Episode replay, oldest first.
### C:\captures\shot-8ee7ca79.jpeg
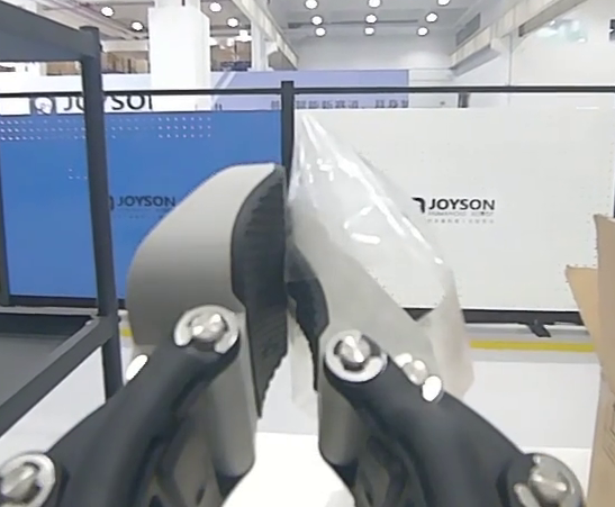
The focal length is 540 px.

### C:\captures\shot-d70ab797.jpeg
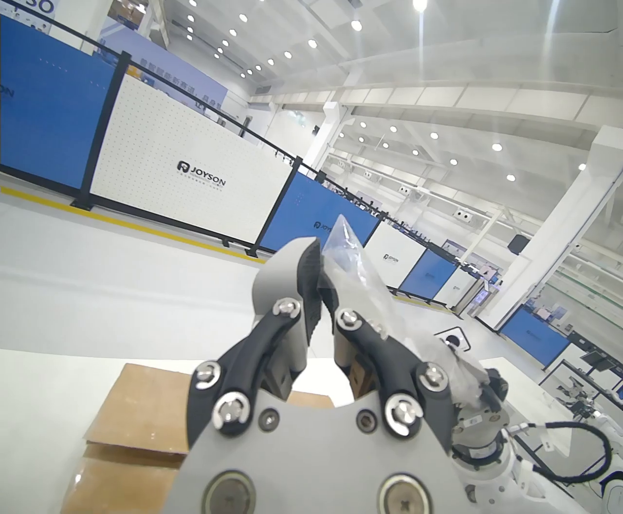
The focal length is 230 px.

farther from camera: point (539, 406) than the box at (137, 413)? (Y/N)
Y

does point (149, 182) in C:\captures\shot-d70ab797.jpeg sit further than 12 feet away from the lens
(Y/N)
N

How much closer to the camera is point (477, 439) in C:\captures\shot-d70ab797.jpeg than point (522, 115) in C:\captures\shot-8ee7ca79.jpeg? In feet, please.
6.9 feet

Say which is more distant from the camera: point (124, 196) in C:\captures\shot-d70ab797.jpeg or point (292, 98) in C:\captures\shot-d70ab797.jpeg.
point (292, 98) in C:\captures\shot-d70ab797.jpeg

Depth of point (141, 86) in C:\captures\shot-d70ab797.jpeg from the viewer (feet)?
5.0 feet

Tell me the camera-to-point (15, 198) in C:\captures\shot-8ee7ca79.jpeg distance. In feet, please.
8.4 feet

